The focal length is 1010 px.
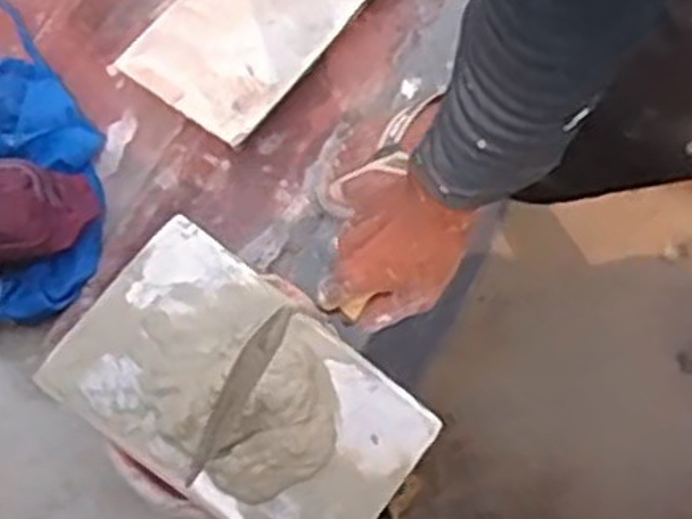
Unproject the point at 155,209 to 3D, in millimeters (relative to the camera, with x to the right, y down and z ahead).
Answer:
(-238, -62, 1265)

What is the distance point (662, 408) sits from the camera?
2116 mm

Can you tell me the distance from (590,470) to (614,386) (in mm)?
194

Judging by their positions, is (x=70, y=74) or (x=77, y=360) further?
(x=70, y=74)

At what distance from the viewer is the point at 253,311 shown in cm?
97.4

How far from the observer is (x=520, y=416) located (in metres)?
2.133

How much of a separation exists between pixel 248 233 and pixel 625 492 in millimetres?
1155

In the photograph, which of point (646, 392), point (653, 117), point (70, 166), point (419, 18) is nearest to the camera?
point (653, 117)

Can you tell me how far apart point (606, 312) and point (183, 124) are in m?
1.226

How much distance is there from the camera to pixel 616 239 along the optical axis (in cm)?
224.3

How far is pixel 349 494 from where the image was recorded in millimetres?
882

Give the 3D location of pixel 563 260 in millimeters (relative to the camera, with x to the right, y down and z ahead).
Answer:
(484, 2, 2240)

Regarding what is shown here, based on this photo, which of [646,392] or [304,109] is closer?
[304,109]

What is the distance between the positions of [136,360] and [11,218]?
0.990 feet

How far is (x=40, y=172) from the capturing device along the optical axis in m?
1.197

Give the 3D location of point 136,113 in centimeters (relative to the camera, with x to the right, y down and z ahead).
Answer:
(-27.9, -19.3, 135.1)

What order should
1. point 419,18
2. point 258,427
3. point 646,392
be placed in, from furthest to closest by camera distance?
1. point 646,392
2. point 419,18
3. point 258,427

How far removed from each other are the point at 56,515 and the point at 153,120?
546 millimetres

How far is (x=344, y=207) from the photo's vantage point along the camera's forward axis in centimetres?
117.8

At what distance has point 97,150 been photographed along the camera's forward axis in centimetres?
127.6

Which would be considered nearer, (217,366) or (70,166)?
(217,366)

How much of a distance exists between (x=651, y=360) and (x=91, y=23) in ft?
4.488

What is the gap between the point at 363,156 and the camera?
1.183 m
